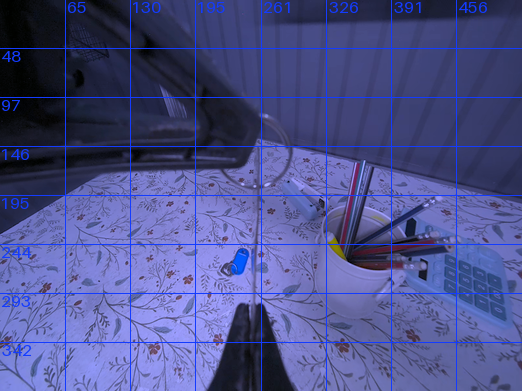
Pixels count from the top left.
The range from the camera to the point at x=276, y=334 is thirty centimetres.
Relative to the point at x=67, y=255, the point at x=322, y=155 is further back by eighteen centimetres.
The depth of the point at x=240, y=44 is fifty-eight centimetres.
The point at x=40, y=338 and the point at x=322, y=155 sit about sixty-four centimetres from each other.
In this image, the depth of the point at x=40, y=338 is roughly thirty-one centimetres.
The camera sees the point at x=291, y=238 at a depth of forty-one centimetres.
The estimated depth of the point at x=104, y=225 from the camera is forty-seven centimetres.
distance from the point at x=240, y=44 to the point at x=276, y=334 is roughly sixty-three centimetres
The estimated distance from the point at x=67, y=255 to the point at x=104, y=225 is eight centimetres.
